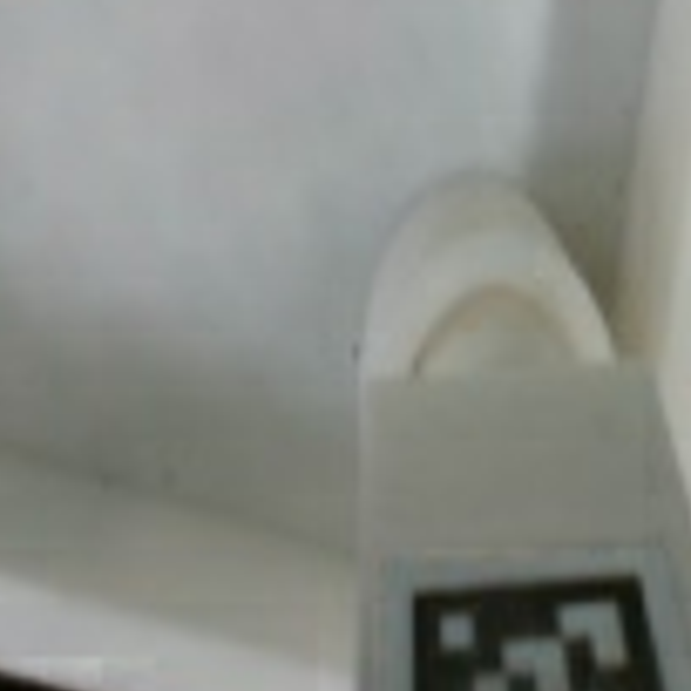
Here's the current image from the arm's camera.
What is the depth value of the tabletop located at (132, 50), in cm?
15.1 centimeters
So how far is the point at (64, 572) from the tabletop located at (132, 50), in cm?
4.1 centimeters
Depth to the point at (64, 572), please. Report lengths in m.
0.137 meters
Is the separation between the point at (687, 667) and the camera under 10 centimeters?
Yes
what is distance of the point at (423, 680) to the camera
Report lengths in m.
0.075 meters
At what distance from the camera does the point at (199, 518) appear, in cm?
15.7 centimeters
